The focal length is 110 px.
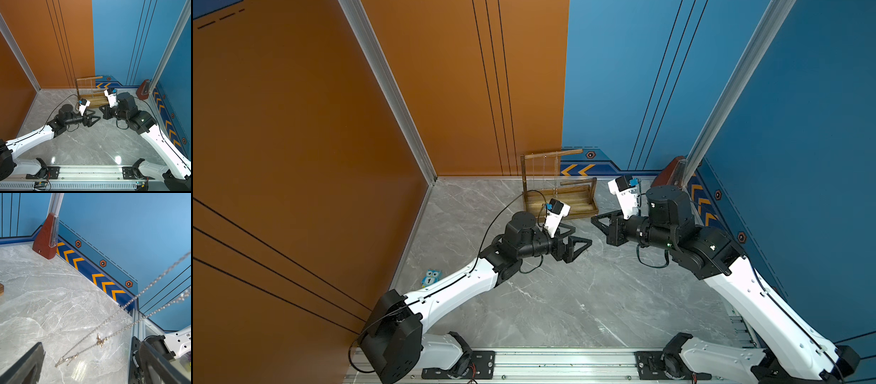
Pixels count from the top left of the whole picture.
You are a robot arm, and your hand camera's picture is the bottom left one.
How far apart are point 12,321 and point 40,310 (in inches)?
3.26

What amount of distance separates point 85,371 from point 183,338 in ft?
1.027

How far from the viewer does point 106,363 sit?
37.0 centimetres

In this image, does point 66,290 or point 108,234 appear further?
point 108,234

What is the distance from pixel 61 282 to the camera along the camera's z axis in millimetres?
512

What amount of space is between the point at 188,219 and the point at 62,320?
63.7cm

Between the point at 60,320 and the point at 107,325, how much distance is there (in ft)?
0.690

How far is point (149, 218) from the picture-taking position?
1.627 feet

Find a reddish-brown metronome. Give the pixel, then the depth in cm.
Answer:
(46, 237), 52.8 cm

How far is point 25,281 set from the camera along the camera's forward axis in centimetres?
41.4

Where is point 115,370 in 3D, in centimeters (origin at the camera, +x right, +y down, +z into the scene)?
(6.7, 26.1, 36.9)

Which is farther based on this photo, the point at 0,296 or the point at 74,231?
the point at 74,231

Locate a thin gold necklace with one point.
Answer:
(99, 339)

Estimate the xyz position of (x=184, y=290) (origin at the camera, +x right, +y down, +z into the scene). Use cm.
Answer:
(45.4, 1.0, 56.2)

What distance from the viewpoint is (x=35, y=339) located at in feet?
0.999

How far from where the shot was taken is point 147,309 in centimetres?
67.3

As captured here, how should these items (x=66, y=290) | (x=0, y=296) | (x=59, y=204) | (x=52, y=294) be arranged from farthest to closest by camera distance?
(x=59, y=204), (x=66, y=290), (x=52, y=294), (x=0, y=296)

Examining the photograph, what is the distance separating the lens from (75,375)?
301 mm

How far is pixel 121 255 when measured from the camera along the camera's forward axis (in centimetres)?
60.0
